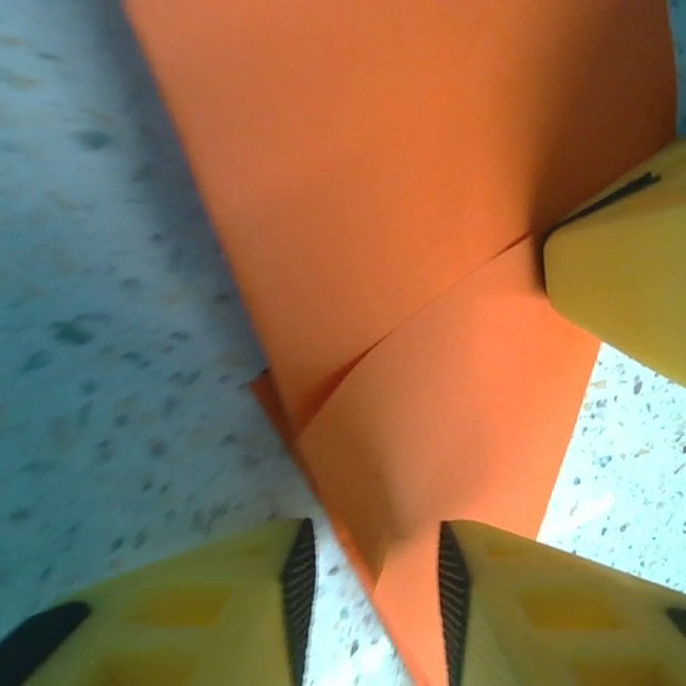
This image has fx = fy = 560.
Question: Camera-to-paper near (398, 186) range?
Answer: About 3.5 in.

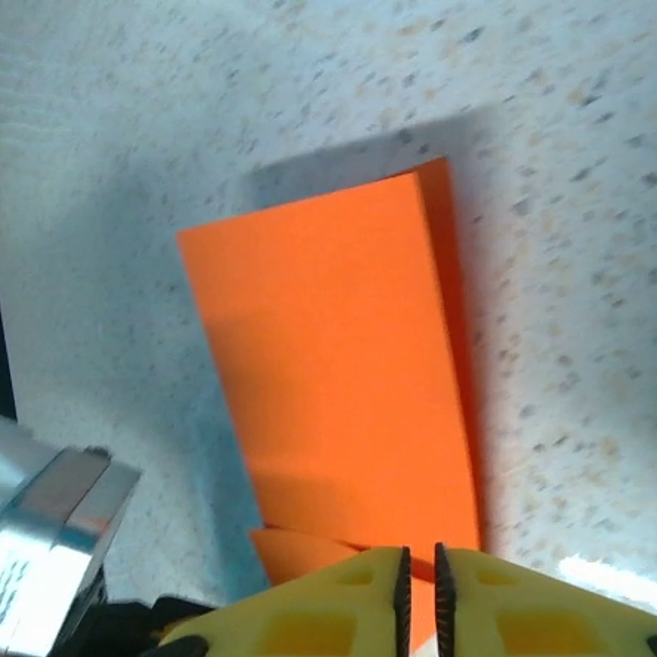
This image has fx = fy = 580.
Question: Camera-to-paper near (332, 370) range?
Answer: About 6.2 in.

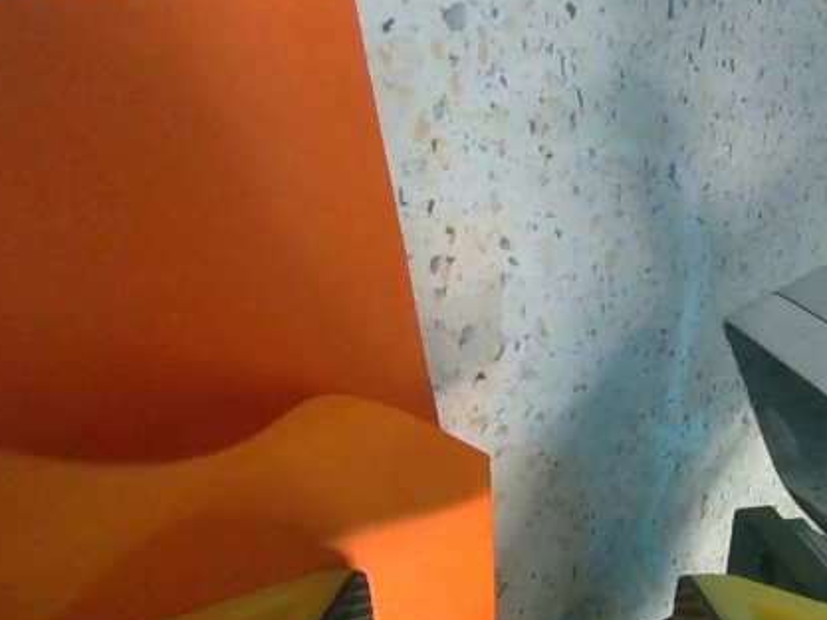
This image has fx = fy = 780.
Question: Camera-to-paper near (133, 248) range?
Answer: About 2.6 in.

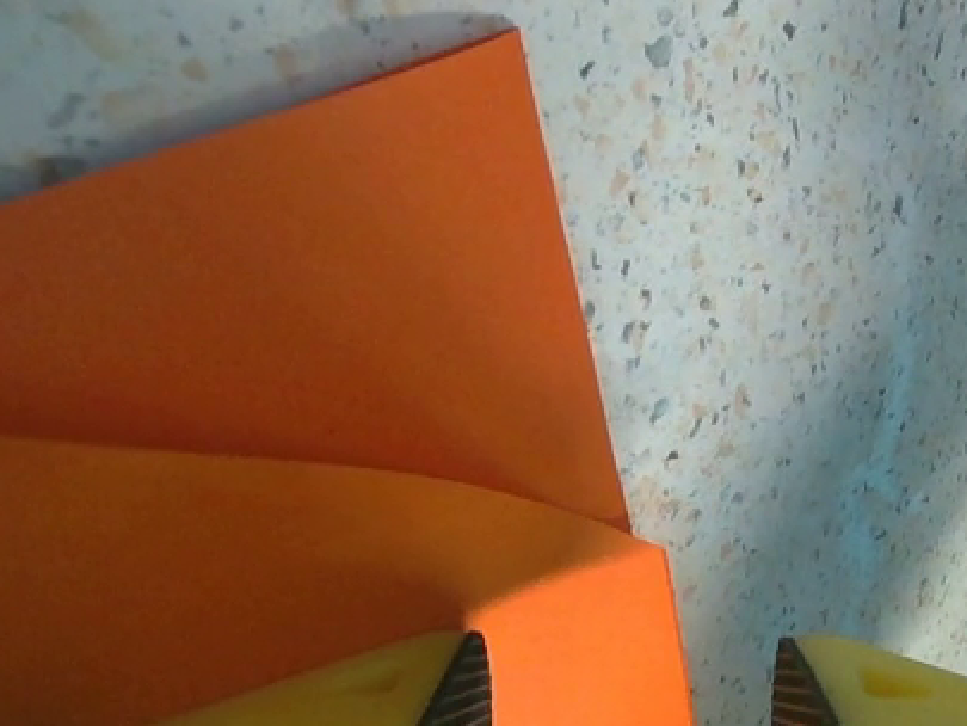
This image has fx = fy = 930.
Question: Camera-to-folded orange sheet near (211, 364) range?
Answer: About 2.7 in.

